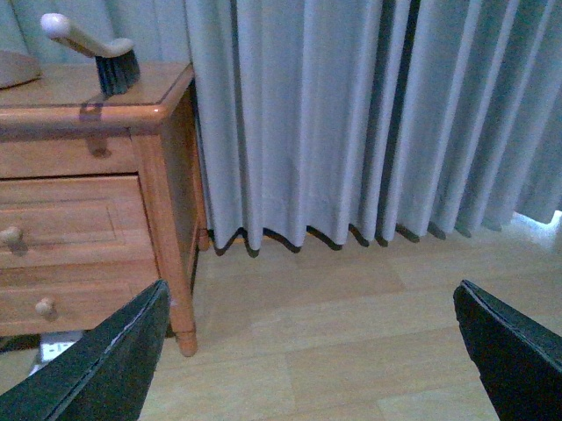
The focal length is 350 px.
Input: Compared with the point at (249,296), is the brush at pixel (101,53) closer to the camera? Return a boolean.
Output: true
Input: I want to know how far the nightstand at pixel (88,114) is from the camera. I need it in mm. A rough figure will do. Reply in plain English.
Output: Approximately 442 mm.
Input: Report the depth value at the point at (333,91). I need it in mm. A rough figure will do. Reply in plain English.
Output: 821 mm, roughly.
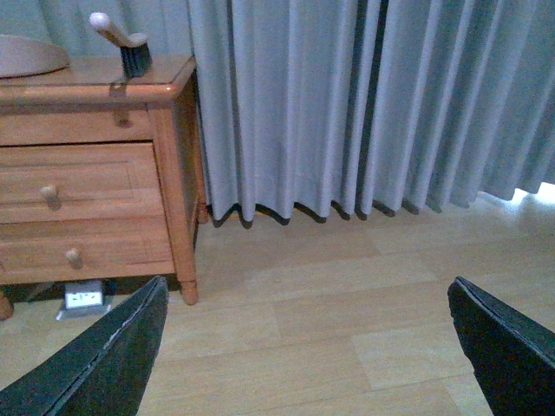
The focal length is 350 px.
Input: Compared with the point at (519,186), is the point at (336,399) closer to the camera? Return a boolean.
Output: true
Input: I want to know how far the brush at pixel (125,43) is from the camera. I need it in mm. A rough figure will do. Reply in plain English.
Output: Approximately 610 mm.
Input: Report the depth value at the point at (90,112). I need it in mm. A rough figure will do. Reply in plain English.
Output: 579 mm, roughly.
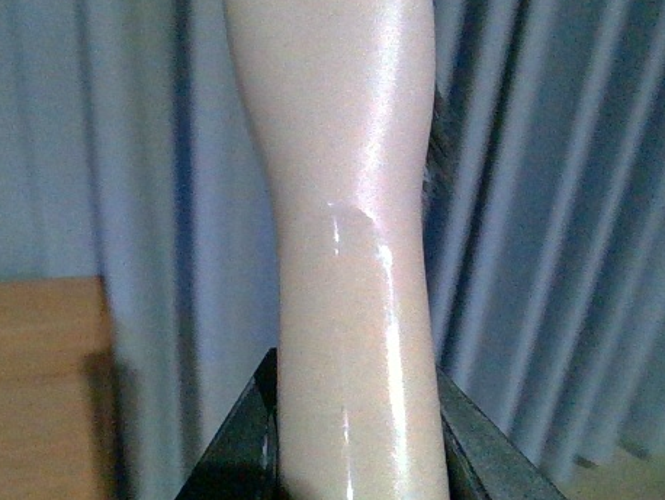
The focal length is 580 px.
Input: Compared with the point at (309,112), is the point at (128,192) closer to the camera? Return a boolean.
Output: false
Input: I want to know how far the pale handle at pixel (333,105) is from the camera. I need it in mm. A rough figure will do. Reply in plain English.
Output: Approximately 87 mm.
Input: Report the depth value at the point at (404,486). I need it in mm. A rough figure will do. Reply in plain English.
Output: 72 mm, roughly.
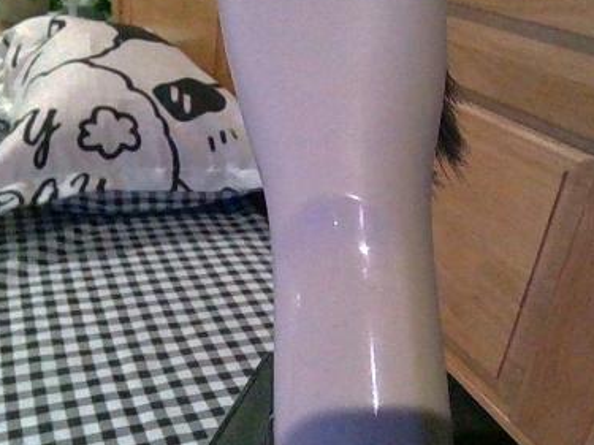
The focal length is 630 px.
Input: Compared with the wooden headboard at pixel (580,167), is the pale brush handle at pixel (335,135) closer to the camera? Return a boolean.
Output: true
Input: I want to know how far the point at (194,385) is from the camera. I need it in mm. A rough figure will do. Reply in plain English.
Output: Approximately 534 mm.
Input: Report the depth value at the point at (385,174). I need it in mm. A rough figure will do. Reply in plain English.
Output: 88 mm, roughly.
